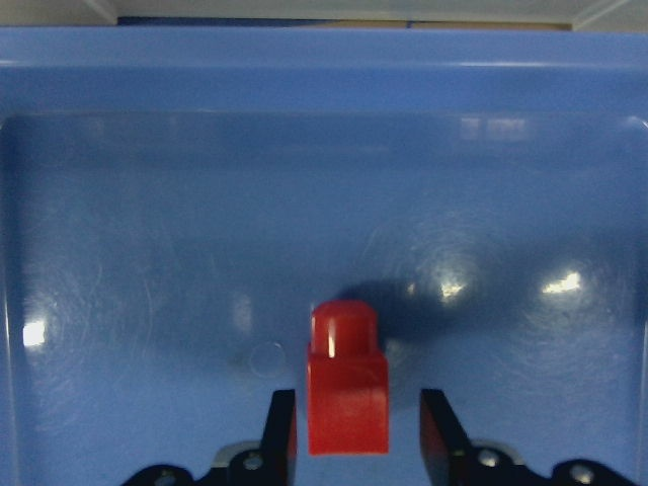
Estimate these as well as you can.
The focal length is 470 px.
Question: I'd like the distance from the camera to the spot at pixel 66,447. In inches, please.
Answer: about 8.3 inches

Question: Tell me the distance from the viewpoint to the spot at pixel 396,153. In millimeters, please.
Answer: about 207 millimeters

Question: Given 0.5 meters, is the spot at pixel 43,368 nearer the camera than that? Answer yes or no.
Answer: yes

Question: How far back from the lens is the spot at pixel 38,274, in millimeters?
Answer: about 204 millimeters

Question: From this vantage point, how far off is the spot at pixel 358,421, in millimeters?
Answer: about 174 millimeters

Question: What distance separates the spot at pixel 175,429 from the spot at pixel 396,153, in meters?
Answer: about 0.160 meters

